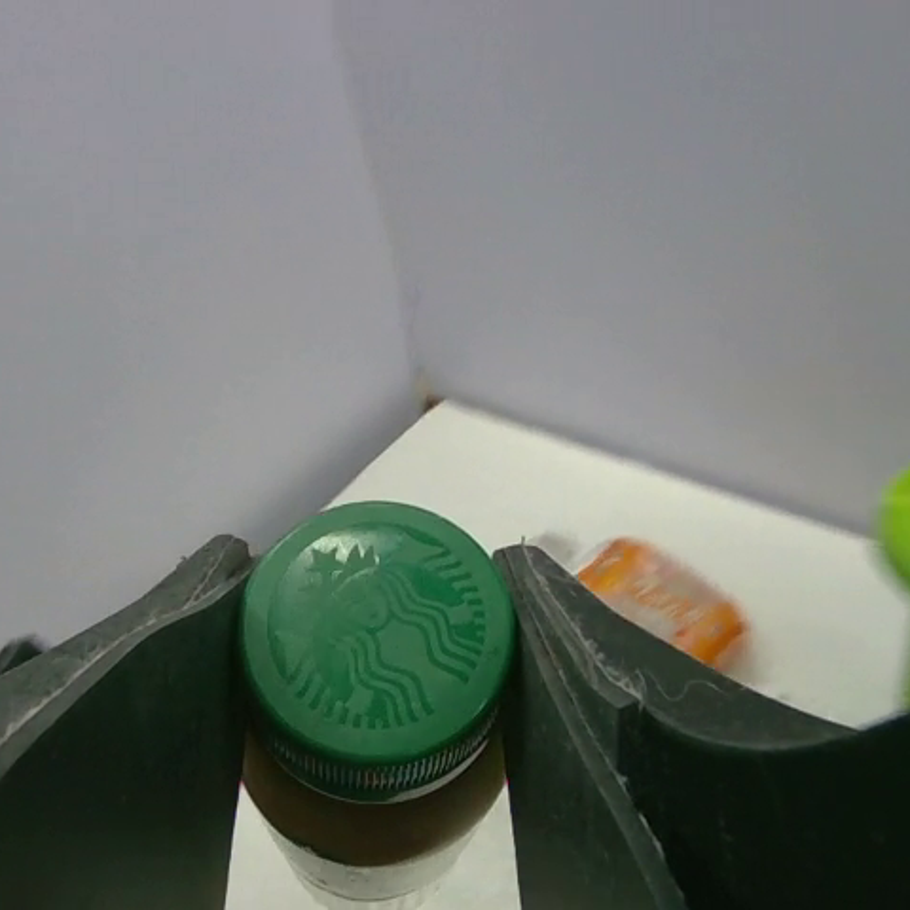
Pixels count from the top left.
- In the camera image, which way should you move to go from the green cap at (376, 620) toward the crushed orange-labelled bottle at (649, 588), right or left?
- Right.
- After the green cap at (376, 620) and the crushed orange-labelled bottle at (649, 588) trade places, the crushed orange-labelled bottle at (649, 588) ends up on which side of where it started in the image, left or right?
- Left.
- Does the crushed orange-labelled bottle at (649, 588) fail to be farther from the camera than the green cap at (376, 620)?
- No.
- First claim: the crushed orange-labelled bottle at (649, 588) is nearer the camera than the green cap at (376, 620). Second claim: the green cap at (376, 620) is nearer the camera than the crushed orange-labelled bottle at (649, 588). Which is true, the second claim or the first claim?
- The second claim.
